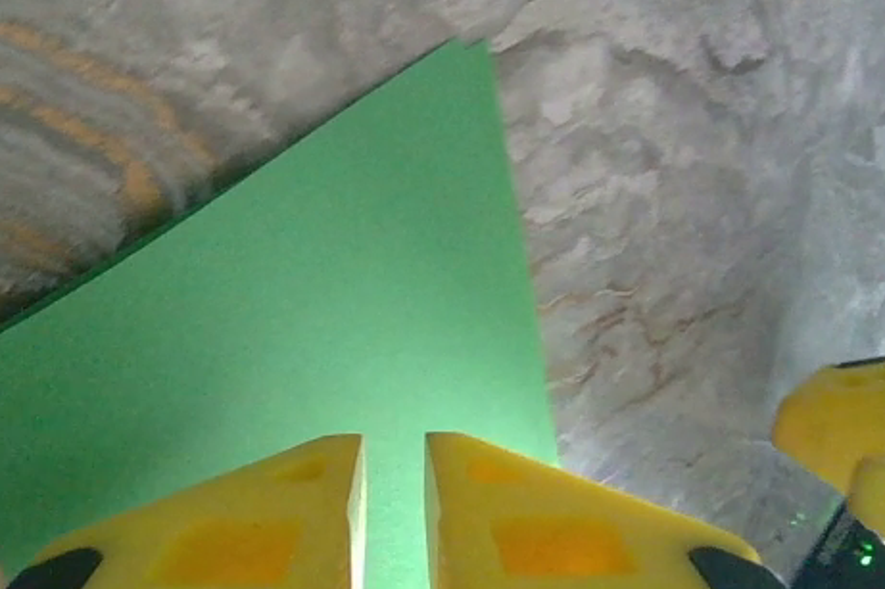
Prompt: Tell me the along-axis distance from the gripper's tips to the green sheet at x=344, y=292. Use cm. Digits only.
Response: 3

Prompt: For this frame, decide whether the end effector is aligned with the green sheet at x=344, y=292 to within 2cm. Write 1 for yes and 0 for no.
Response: 1

